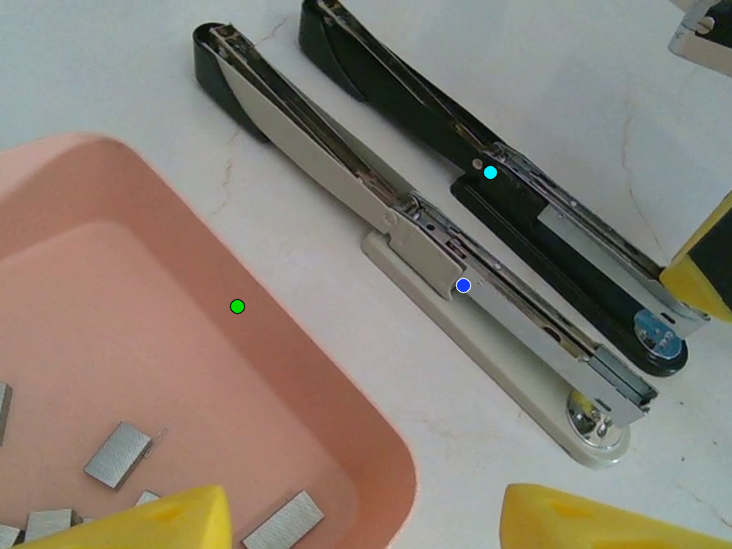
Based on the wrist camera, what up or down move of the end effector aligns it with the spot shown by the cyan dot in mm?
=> 22mm up relative to the gripper axis.
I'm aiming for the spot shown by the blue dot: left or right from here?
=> Right, judging by the image.
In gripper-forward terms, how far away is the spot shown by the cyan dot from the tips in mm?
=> About 208mm.
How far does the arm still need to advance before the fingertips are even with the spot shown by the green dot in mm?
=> 106mm along the approach axis.
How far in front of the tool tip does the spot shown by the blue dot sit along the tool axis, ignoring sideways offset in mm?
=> Roughly 146mm.
